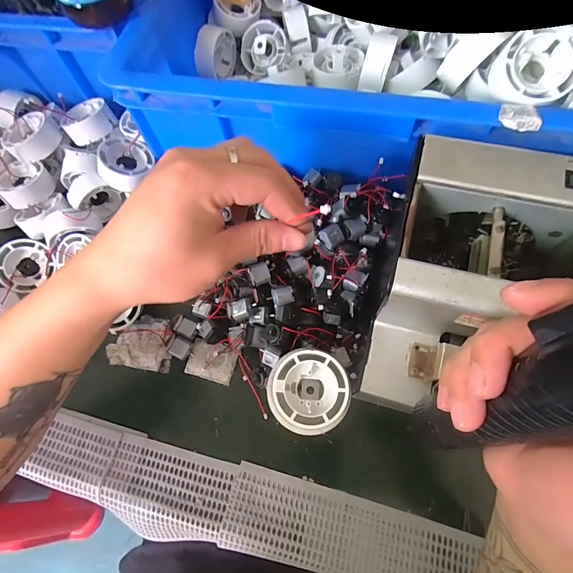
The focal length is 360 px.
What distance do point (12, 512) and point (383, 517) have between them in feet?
2.784

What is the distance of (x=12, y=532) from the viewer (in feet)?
2.519

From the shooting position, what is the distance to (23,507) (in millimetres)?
769

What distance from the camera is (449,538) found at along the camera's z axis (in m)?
0.279

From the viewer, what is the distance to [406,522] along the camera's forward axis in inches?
11.54

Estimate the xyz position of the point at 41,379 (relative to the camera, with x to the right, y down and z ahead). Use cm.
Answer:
(-14.8, 5.6, 21.6)

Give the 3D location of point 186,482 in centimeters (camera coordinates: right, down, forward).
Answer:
(-9.0, 17.7, 32.3)

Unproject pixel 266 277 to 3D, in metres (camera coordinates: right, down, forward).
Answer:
(-0.018, -0.008, 0.326)

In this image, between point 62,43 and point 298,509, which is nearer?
point 298,509

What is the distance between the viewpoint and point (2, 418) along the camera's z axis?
21.7 cm

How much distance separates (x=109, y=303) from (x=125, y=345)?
0.187m

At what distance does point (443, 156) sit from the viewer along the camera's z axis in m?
0.243

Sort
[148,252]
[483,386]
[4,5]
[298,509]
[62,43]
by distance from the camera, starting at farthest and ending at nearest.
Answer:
1. [4,5]
2. [62,43]
3. [298,509]
4. [148,252]
5. [483,386]

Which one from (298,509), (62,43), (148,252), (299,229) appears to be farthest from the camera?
(62,43)

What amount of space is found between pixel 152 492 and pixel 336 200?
0.318m

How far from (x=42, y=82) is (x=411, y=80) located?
421 millimetres

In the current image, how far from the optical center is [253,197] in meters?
0.197

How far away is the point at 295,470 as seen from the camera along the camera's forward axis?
1.913 ft

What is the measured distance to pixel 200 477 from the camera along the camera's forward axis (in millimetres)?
324

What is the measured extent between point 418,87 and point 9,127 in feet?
1.424

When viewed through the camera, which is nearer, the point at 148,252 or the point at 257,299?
the point at 148,252

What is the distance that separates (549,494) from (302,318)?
0.699 ft
